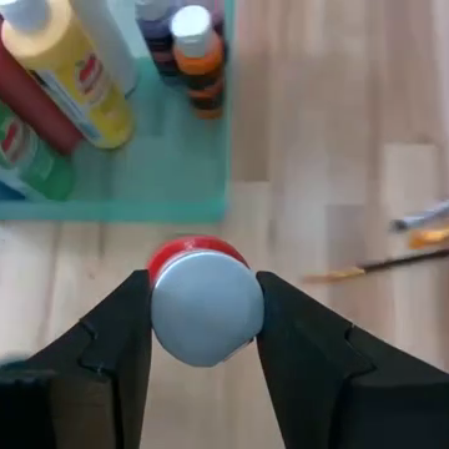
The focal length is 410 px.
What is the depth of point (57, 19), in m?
0.247
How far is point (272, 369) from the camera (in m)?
0.091
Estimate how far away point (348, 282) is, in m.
0.299
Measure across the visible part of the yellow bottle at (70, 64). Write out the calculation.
True span ≈ 4.2 cm
Edge pixels: (40, 82), (94, 51)
Apparent span = √((94 - 40)² + (82 - 51)²) = 62 px
